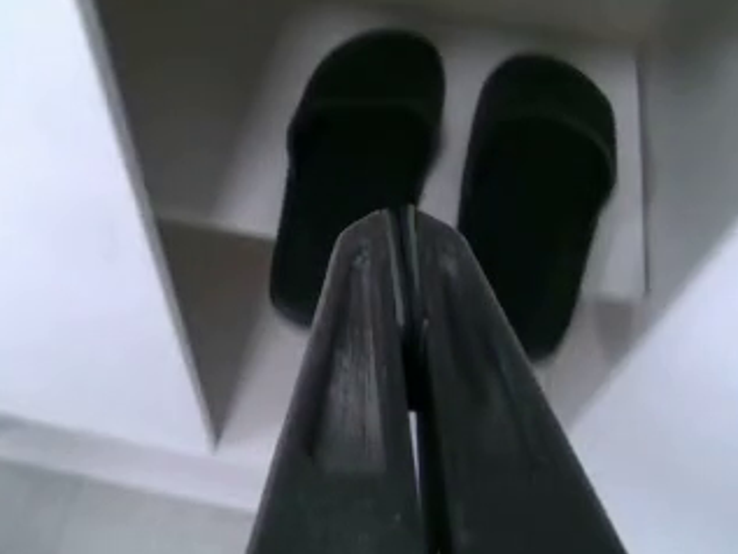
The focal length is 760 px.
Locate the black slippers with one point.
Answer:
(362, 138)

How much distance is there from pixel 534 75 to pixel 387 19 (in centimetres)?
12.5

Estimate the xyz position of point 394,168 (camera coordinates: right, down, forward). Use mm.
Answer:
(15, -66, 464)

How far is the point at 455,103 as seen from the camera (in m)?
0.508

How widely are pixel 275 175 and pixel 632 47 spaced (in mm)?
264

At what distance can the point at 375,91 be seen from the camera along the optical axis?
1.537ft

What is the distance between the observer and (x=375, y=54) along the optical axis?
18.77 inches

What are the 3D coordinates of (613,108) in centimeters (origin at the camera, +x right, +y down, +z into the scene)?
(15.1, -10.5, 47.4)

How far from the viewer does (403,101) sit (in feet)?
1.538

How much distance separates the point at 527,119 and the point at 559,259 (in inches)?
3.46

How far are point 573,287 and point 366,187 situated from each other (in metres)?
0.134

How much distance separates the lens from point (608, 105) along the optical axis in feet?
1.546

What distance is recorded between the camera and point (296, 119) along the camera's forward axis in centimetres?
47.0

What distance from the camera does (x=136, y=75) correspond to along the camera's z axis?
1.653ft

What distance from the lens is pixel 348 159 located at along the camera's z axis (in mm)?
466
